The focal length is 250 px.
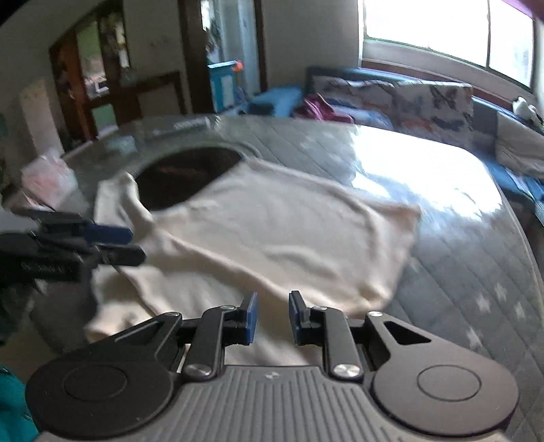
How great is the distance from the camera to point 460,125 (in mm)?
1332

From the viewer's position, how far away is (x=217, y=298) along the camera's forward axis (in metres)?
0.226

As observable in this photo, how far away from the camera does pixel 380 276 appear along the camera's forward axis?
22.7 centimetres

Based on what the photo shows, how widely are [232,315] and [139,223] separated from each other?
28.6 centimetres

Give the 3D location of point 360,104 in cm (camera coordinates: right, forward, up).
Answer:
(62.9, 156.3, 94.1)

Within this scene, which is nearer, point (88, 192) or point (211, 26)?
point (88, 192)

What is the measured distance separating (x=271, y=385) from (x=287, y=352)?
0.469ft

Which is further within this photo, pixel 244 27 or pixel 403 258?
pixel 244 27

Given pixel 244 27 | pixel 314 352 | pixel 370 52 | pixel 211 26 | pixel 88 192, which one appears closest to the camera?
pixel 314 352

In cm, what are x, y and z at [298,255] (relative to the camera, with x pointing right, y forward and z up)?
(2.7, 25.9, -2.1)

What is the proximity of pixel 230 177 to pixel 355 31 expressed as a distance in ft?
6.508

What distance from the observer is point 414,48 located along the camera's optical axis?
5.533 ft

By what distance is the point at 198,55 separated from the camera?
2.091 meters

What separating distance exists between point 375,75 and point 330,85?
1.218 feet

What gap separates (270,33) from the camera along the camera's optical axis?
1652 mm

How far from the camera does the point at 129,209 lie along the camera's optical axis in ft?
1.146

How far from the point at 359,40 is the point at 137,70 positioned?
8.164ft

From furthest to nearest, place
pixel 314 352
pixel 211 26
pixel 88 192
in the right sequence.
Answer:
pixel 211 26 → pixel 88 192 → pixel 314 352

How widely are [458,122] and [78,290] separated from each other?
2127 mm

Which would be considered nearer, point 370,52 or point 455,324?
point 455,324

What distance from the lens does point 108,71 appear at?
240.9 cm

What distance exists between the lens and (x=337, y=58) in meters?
1.633

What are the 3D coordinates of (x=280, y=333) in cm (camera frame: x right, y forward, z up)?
(0.6, 19.5, -8.0)
